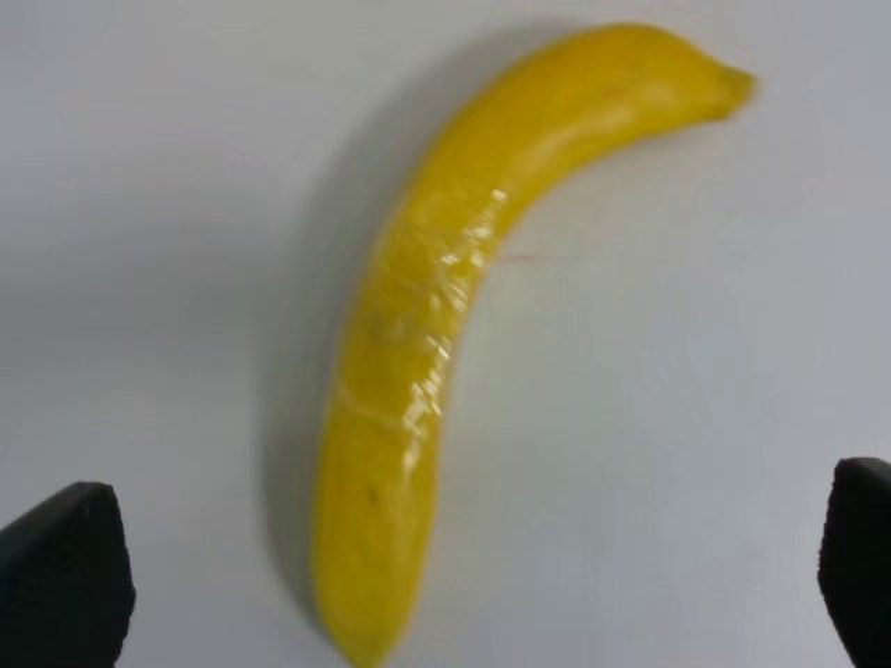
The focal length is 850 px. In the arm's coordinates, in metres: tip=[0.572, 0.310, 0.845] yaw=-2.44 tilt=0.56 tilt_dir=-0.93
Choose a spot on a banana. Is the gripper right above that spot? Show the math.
Banana: at (432, 320)
Going straight down, the gripper lands at: (451, 502)
Gap right in the picture ≈ -0.004 m
Gap up in the picture ≈ 0.042 m
Picture right, in the arm's axes = (cos(yaw), sin(yaw)) = (cos(-2.44), sin(-2.44)) = (-0.764, -0.645)
Picture up, in the arm's axes = (-sin(yaw), cos(yaw)) = (0.645, -0.764)
Move = gap right * picture right + gap up * picture up = -0.004 * (-0.764, -0.645) + 0.042 * (0.645, -0.764) = (0.030, -0.030) m
New position = tip + move = (0.572, 0.310) + (0.030, -0.030) = (0.602, 0.280) m
Distance to move = sqrt(0.030^2 + (-0.030)^2) = 0.042 m
Lined up (within 0.02 m)? 0.042 >= 0.02, so no
